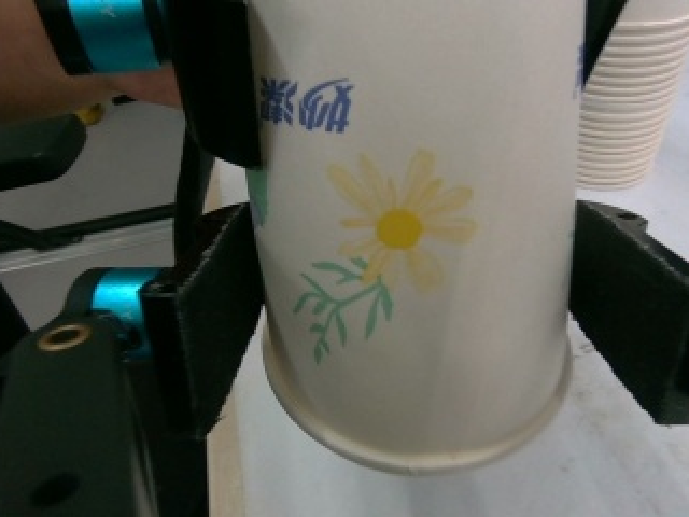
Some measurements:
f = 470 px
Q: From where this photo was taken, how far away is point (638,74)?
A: Maybe 249 mm.
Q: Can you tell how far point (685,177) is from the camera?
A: 291 mm or so.
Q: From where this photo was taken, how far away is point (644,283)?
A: Approximately 81 mm.
